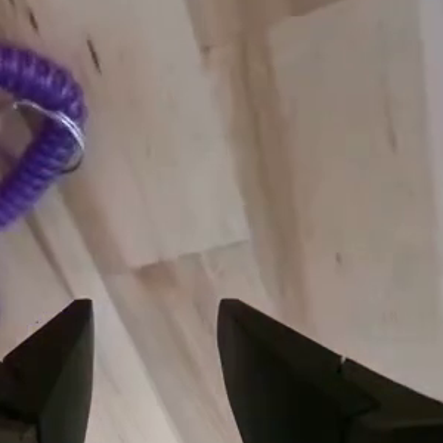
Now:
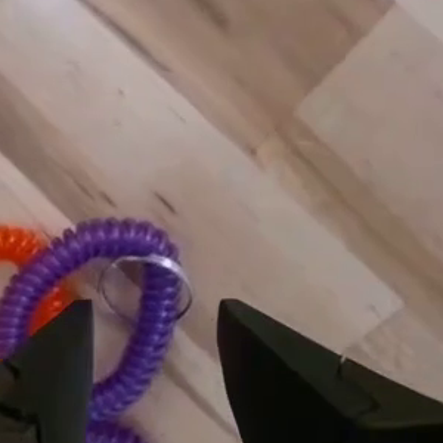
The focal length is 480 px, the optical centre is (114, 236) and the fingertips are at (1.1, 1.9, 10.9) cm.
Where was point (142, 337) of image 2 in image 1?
[16, 184]
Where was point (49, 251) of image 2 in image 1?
out of view
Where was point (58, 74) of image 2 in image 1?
out of view
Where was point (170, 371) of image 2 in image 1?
[30, 220]
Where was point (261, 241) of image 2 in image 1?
[168, 138]
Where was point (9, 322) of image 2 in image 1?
out of view
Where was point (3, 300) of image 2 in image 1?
out of view
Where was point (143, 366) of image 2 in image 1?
[7, 210]
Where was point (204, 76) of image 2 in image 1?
out of view
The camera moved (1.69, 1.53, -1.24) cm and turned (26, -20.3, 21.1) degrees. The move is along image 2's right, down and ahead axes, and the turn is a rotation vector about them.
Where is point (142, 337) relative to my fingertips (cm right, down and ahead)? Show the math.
Match in image 1: (16, 184)
Lens distortion: small
Corrected for the turn = (16, 184) rotated by (-26, 20.3, -21.1) degrees = (216, 415)
Disparity in y = 415 - 337 = 78 px
Pixels from centre = 415 - 236 = 179 px
Depth = (focal length * move down - pixels from centre * move ahead) / disparity = (480 * 1.53 - 179 * (-1.24)) / 78 = (734.4 - (-221.96)) / 78 = 956.36 / 78 = 12.3 cm
Right of the camera = (x - centre x) * depth / focal length = (142 - 114) * 12.3 / 480 = 0.7 cm
Down from the camera = (y - centre y) * depth / focal length = (337 - 236) * 12.3 / 480 = 2.6 cm
From the fingertips = (right, down, depth) - fingertips = (0.7, 2.6, 12.3) - (1.1, 1.9, 10.9) = (-0.4, 0.7, 1.4) cm
Between the fingers? maybe
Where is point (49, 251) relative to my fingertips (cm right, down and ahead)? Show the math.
Match in image 1: out of view, so can't triangulate
Depth ~ 12.5 cm
Right of the camera = (x - centre x) * depth / focal length = (49 - 114) * 12.5 / 480 = -1.7 cm
Down from the camera = (y - centre y) * depth / focal length = (251 - 236) * 12.5 / 480 = 0.4 cm
From the fingertips = (right, down, depth) - fingertips = (-1.7, 0.4, 12.5) - (1.1, 1.9, 10.9) = (-2.8, -1.5, 1.6) cm
Between the fingers? no
